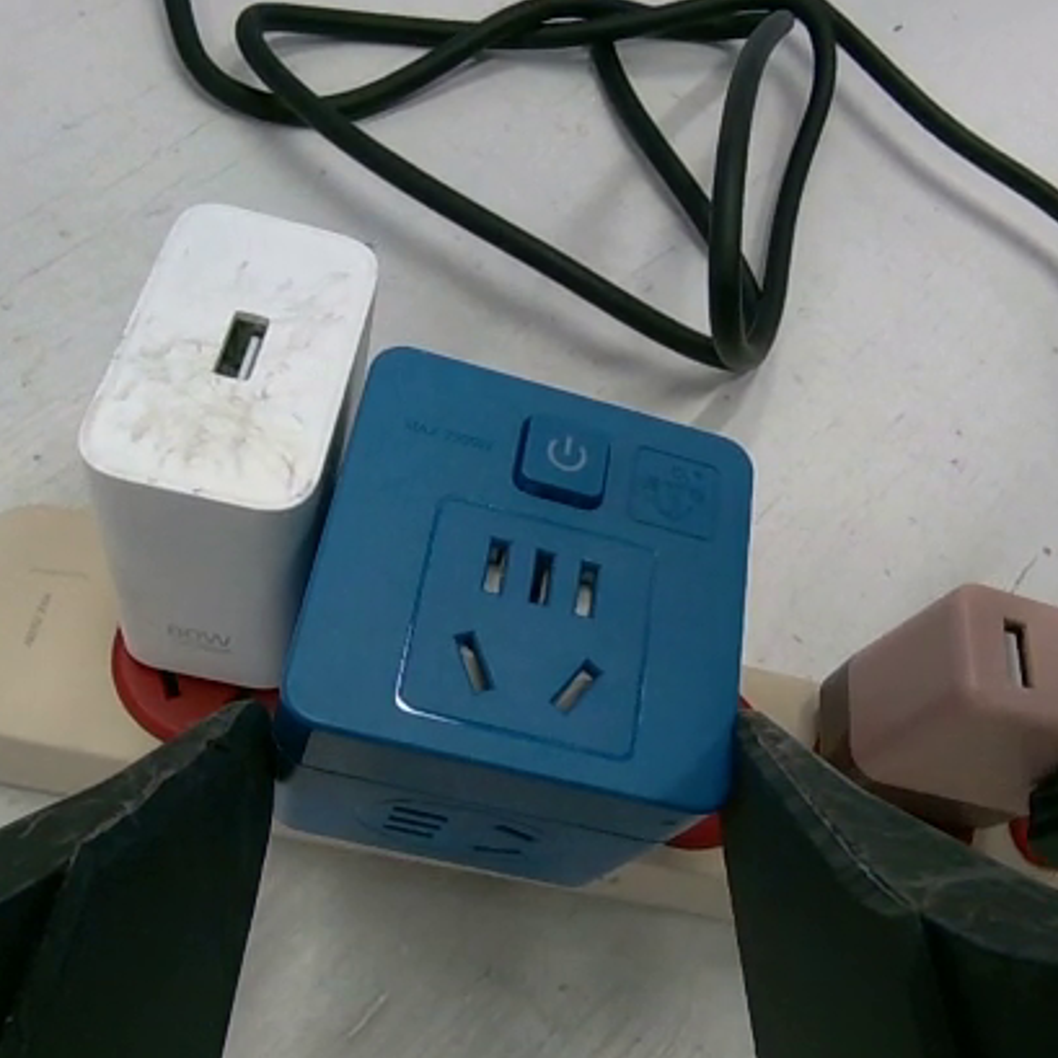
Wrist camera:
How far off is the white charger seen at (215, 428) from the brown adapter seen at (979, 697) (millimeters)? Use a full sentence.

Measured in 3D, the distance from the brown adapter seen at (979, 697) to the white charger seen at (215, 428) is 122 mm.

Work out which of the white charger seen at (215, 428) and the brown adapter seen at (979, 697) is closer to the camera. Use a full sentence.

The nearer to the camera, of the white charger seen at (215, 428) and the brown adapter seen at (979, 697), is the white charger.

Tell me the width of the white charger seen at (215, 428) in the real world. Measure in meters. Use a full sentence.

The width across the white charger seen at (215, 428) works out to 0.032 m.

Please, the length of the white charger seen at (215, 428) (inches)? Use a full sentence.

Based on the photo, the length of the white charger seen at (215, 428) is estimated at 2.9 in.

